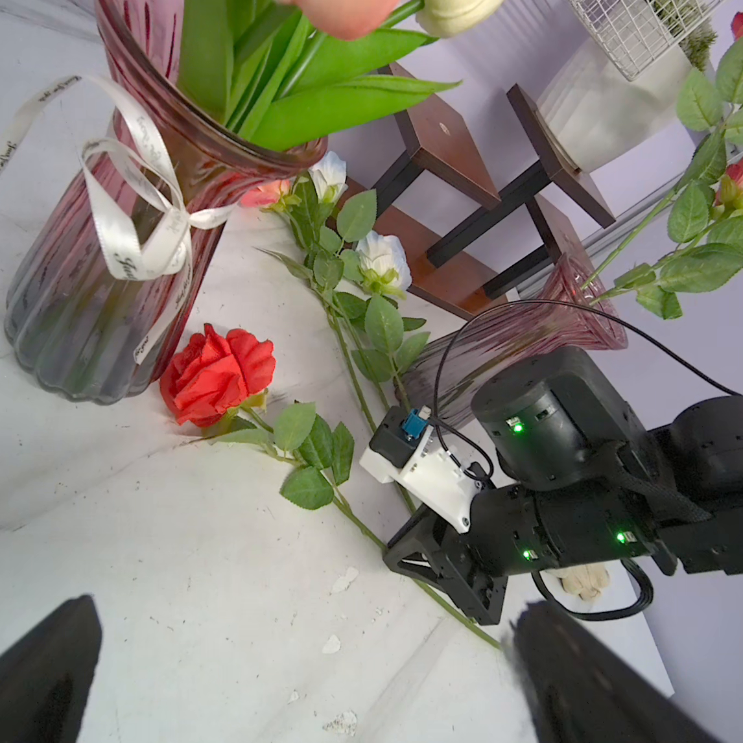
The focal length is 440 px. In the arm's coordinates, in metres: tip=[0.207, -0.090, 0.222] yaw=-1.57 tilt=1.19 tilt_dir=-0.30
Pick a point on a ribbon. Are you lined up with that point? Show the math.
Ribbon: at (162, 246)
Spot straight below the gripper: (75, 676)
Error right in the image ≈ -0.047 m (measured parallel to the ground, though from here the point appears right of the landing spot)
Error up in the image ≈ 0.112 m
Image right, in the arm's axes = (cos(yaw), sin(yaw)) = (cos(-1.57), sin(-1.57)) = (0.001, -1.000)
Image up, in the arm's axes = (-sin(yaw), cos(yaw)) = (1.000, 0.001)
Move = error right × image right + error up × image up = -0.047 × (0.001, -1.000) + 0.112 × (1.000, 0.001) = (0.112, 0.047) m
New position = tip + move = (0.207, -0.090) + (0.112, 0.047) = (0.319, -0.043) m
Distance to move = √(0.112² + 0.047²) = 0.121 m
Lined up (within 0.02 m)? 0.121 ≥ 0.02, so no
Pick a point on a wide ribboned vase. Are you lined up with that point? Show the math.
Wide ribboned vase: at (80, 316)
Spot straight below the gripper: (75, 676)
Error right in the image ≈ -0.062 m
Error up in the image ≈ 0.147 m
Image right, in the arm's axes = (cos(yaw), sin(yaw)) = (cos(-1.57), sin(-1.57)) = (0.001, -1.000)
Image up, in the arm's axes = (-sin(yaw), cos(yaw)) = (1.000, 0.001)
Move = error right × image right + error up × image up = -0.062 × (0.001, -1.000) + 0.147 × (1.000, 0.001) = (0.147, 0.062) m
New position = tip + move = (0.207, -0.090) + (0.147, 0.062) = (0.354, -0.028) m
Distance to move = √(0.147² + 0.062²) = 0.160 m
Lined up (within 0.02 m)? 0.160 ≥ 0.02, so no
